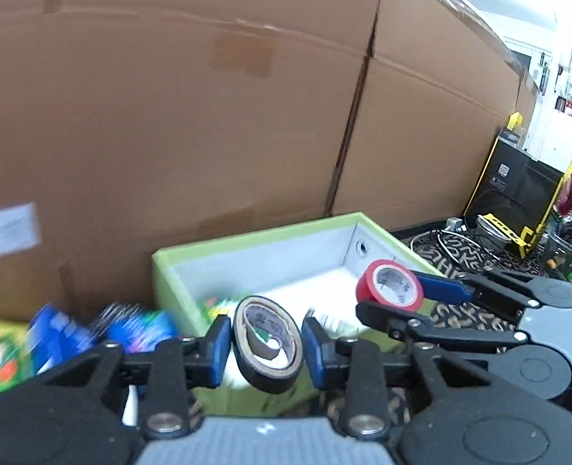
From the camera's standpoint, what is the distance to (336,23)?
0.314m

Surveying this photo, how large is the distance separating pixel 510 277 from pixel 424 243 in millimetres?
440

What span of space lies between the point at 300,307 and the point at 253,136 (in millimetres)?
207

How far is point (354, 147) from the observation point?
430 mm

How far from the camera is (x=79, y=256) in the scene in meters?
0.270

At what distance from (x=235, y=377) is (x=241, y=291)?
19.0 cm

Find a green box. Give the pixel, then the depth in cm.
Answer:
(255, 241), 37.1 cm

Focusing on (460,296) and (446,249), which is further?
(446,249)

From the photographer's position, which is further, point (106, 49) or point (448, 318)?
point (448, 318)

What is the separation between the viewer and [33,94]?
18.2 cm

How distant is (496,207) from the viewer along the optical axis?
0.712 metres

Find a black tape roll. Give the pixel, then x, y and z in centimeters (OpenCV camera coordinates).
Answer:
(267, 350), at (-0.7, 4.8, 13.3)

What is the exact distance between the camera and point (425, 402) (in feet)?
0.233

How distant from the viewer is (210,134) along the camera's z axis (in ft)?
0.979

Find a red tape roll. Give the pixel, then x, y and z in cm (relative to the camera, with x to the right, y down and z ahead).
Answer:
(391, 285), at (7.5, 3.7, 23.3)

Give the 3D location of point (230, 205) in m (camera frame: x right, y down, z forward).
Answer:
(-0.059, -0.029, 0.357)

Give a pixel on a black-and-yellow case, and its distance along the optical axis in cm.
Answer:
(514, 190), 67.8 cm

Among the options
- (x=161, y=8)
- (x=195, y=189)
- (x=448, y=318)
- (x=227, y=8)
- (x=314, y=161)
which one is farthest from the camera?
(x=448, y=318)

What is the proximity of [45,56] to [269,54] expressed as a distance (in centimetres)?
19.7

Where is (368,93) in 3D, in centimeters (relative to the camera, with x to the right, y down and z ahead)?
(10.4, -17.3, 39.5)

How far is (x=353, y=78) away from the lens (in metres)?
0.371
